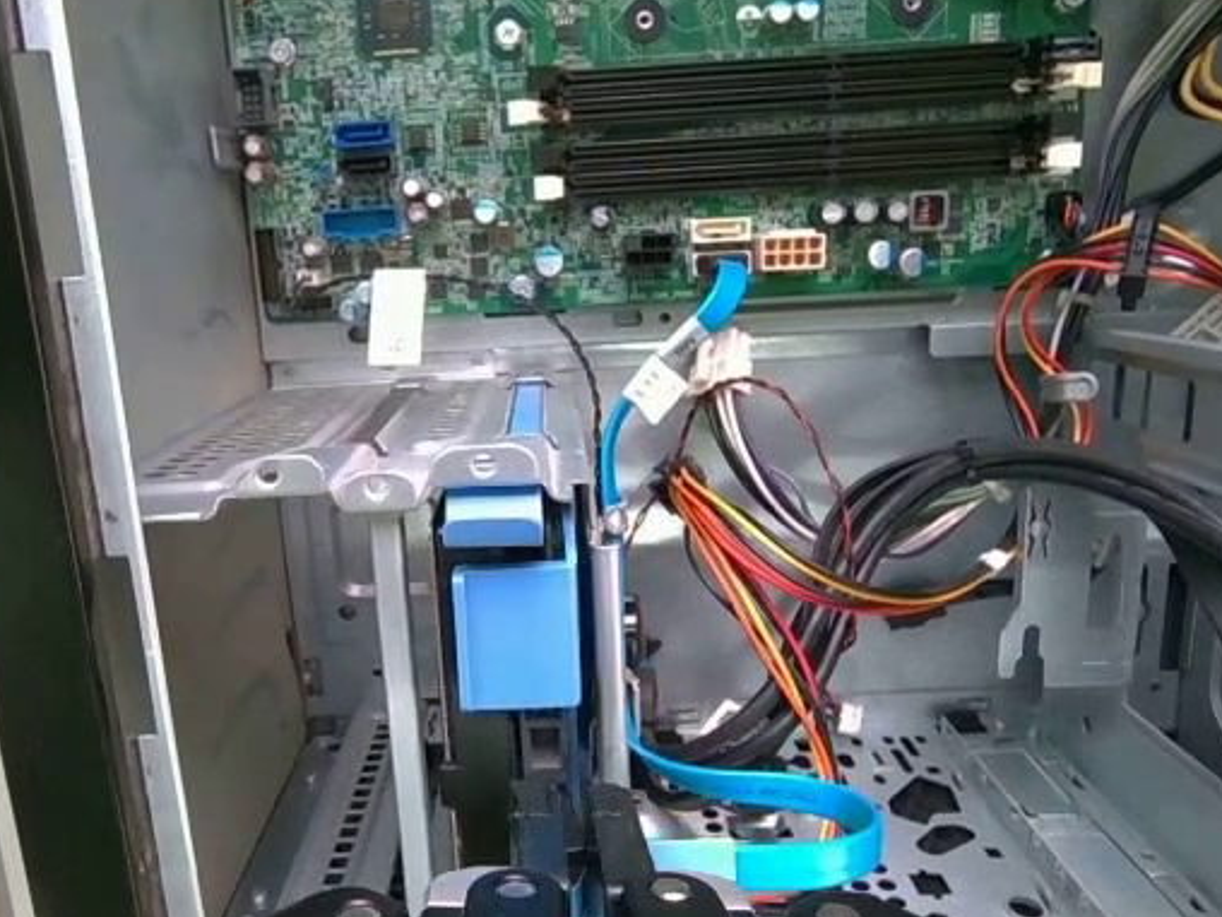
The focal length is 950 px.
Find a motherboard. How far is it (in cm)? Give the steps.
Location: (571, 87)
Edges: (239, 95), (1097, 65)
Span in pixels = sqrt((1097 - 239)**2 + (95 - 65)**2) = 859 px
Physical span ~ 23.5 cm
Distance = focal length * physical span / span in pixels = 950 * 23.5 / 859 = 26.0 cm
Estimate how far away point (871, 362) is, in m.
0.299
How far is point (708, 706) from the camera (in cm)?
33.0
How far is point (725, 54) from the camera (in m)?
0.270
